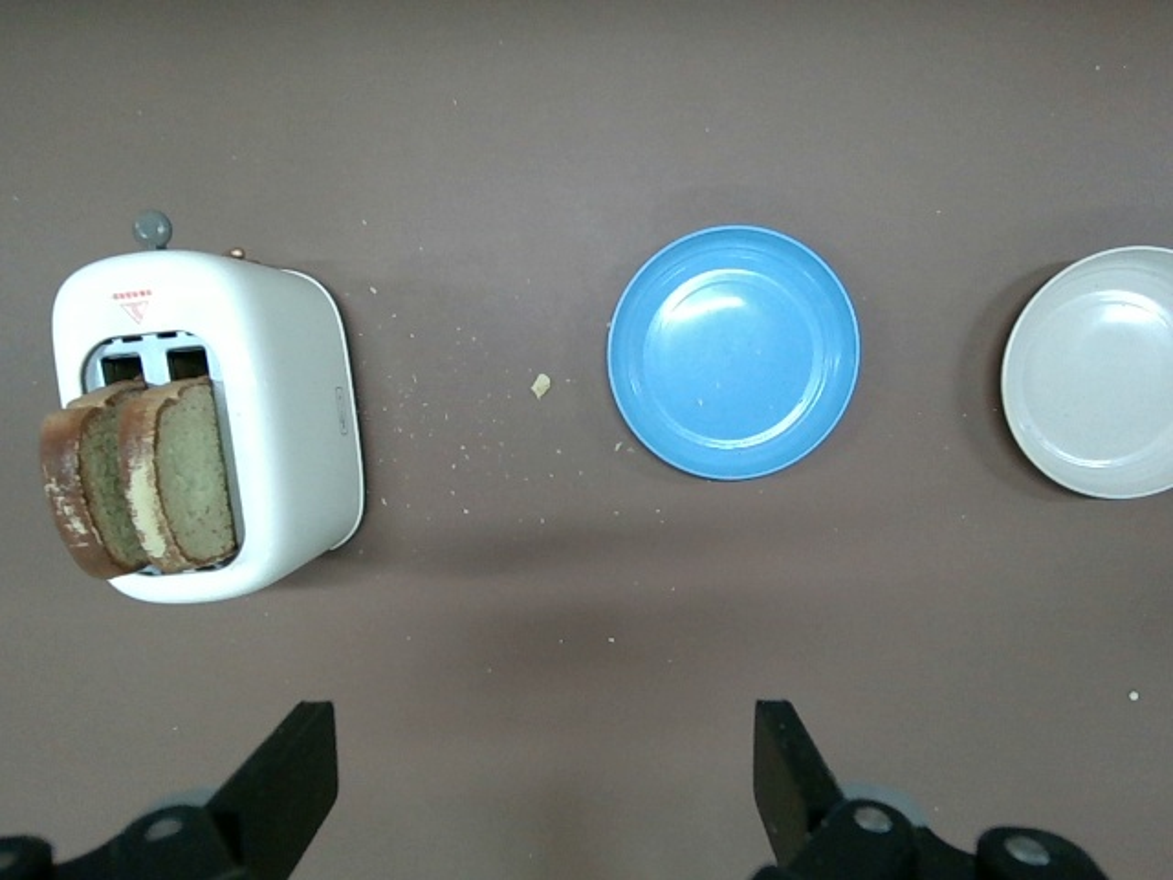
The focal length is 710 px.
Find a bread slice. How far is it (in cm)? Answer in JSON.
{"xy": [79, 435], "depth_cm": 37.6}
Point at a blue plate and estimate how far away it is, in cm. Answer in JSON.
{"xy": [735, 330], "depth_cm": 57.4}
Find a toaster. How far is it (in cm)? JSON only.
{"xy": [160, 316], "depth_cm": 42.8}
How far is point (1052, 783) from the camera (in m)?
0.621
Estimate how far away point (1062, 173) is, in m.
0.561
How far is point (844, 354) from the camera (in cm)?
56.4
